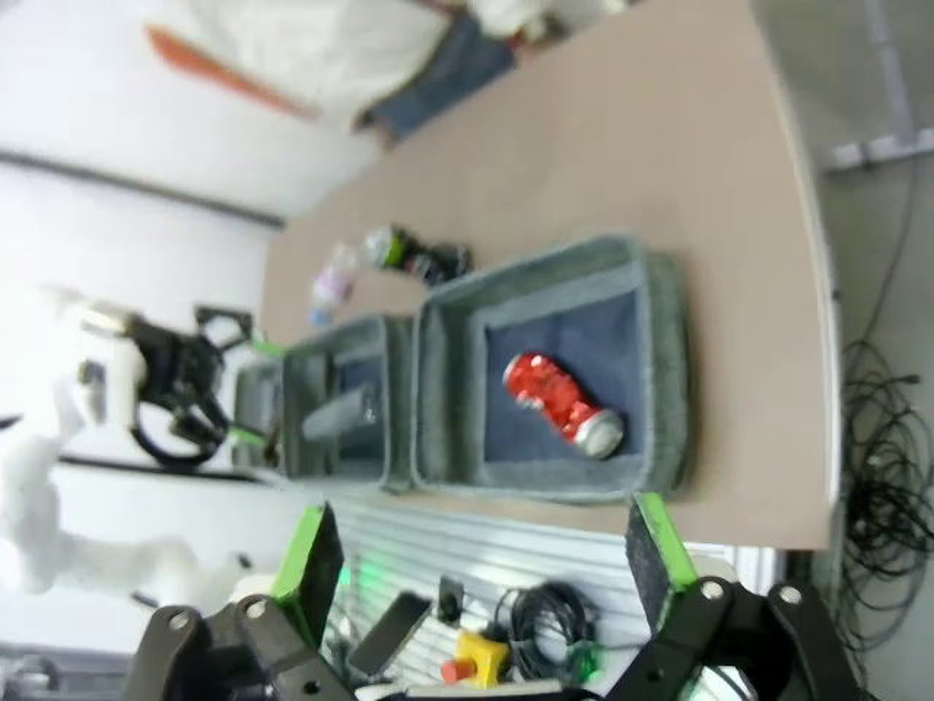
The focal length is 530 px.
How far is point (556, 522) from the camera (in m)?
0.53
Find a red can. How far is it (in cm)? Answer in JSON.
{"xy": [540, 386], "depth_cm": 50.4}
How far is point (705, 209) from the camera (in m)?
0.44
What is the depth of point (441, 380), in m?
0.60
